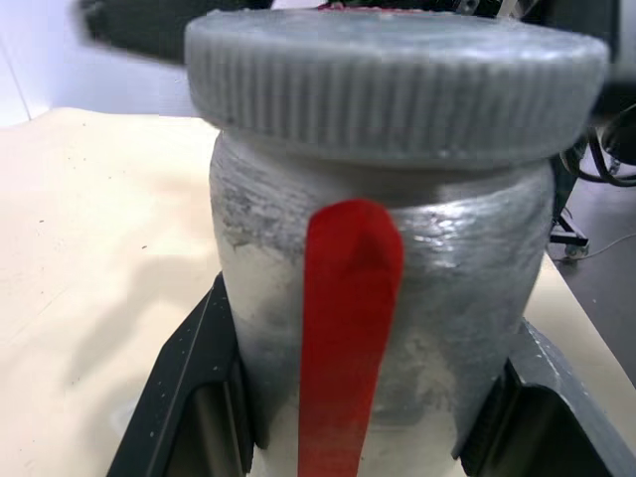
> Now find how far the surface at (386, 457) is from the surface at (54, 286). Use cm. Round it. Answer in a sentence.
The estimated distance from the surface at (386, 457) to the surface at (54, 286) is 31 cm.
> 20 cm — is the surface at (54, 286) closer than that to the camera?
No.
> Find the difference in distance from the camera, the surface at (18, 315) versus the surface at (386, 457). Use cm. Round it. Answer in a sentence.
The depth of the surface at (18, 315) exceeds that of the surface at (386, 457) by 21 cm.
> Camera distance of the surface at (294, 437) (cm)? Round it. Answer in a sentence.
From the viewpoint of this photo, the surface at (294, 437) is 6 cm away.
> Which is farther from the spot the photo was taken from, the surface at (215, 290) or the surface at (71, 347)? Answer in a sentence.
Of the surface at (215, 290) and the surface at (71, 347), the more remote from the camera is the surface at (71, 347).
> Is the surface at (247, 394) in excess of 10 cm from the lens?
No.
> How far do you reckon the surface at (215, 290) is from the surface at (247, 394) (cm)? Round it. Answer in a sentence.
A string stretched from the surface at (215, 290) to the surface at (247, 394) would measure 2 cm.
